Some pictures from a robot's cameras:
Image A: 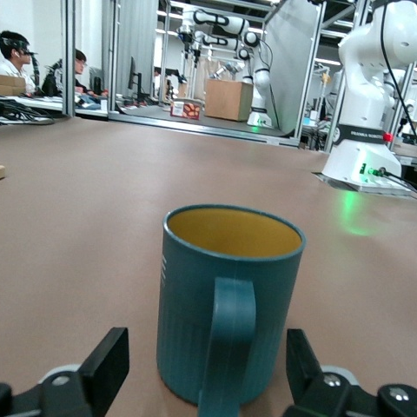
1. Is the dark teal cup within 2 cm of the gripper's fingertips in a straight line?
no
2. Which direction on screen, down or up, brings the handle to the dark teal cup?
up
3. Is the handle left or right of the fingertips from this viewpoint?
right
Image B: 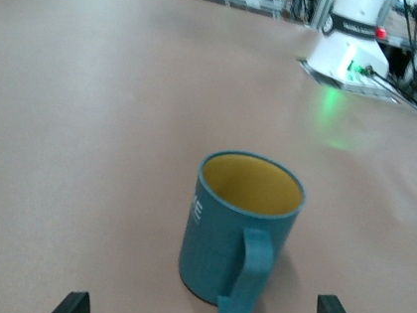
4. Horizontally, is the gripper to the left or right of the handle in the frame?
left
